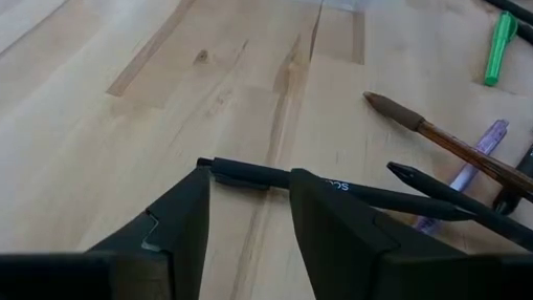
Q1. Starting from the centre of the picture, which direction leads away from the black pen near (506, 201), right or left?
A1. left

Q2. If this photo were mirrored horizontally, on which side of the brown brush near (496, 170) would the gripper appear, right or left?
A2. right

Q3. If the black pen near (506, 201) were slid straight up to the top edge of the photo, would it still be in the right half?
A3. yes

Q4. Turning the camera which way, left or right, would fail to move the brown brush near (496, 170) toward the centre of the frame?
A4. left

